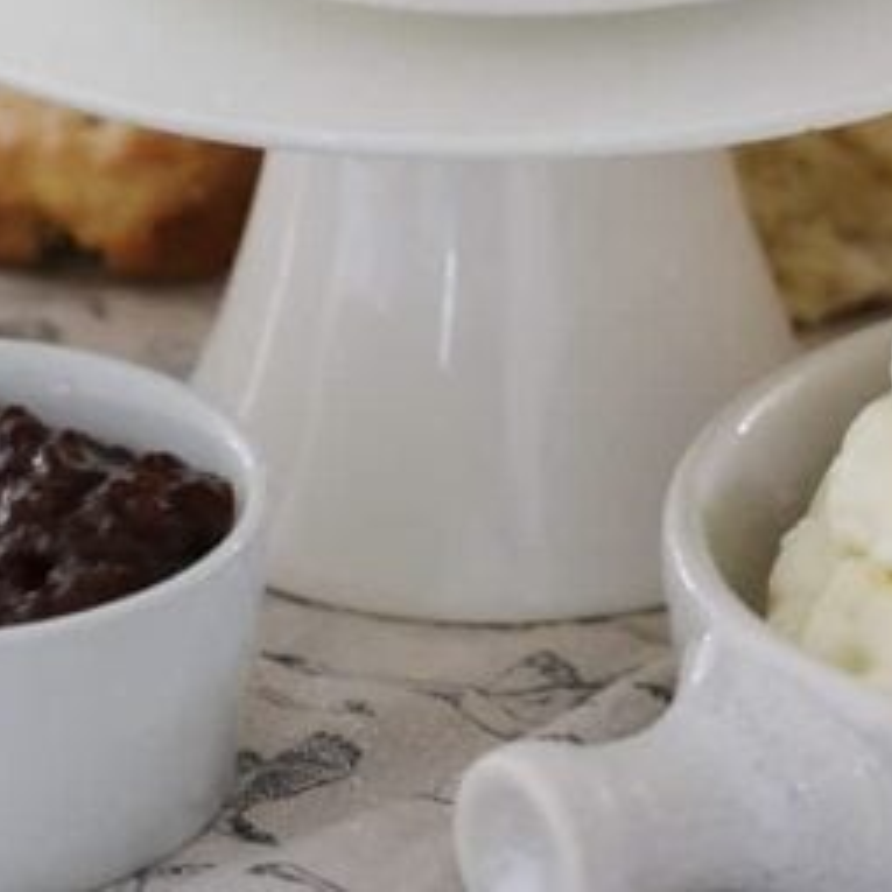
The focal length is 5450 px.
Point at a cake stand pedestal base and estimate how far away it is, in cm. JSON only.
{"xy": [484, 369], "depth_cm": 73.4}
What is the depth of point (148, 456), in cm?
68.6
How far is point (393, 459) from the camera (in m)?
0.735
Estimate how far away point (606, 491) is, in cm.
73.7
